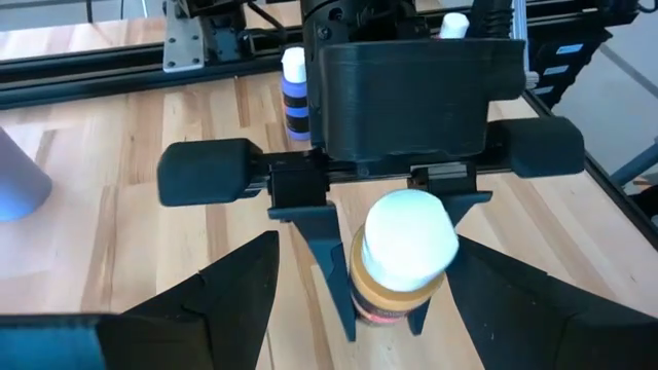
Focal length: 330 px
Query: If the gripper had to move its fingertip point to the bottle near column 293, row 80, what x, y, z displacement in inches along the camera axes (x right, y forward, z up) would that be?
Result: (-1.8, 8.2, 4.8)
